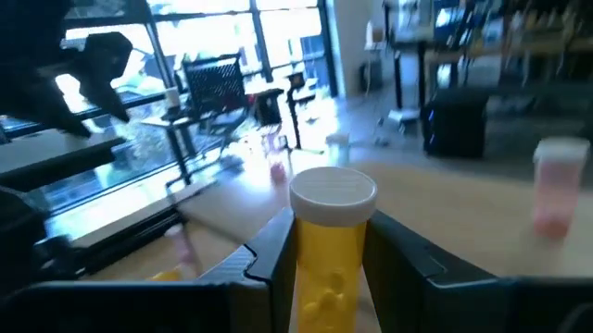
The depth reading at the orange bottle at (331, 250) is 0.3 feet.
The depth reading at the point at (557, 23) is 7.3 feet.
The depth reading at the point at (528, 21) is 7.7 feet.
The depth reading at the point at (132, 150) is 11.2 feet.
